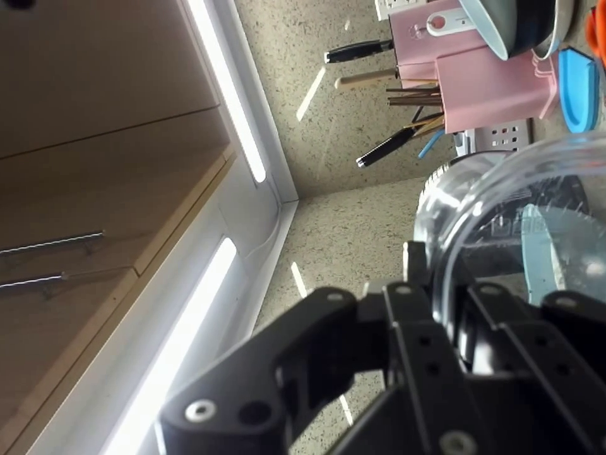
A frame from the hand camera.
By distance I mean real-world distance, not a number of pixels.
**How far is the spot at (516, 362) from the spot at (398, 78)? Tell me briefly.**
Somewhere around 0.748 meters.

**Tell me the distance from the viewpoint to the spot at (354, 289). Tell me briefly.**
0.869 meters.

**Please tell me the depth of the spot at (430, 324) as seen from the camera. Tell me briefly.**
Estimated at 0.103 meters.

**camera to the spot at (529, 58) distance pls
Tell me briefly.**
It's roughly 0.657 meters from the lens.

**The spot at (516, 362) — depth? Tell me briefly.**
It's about 0.093 meters away.

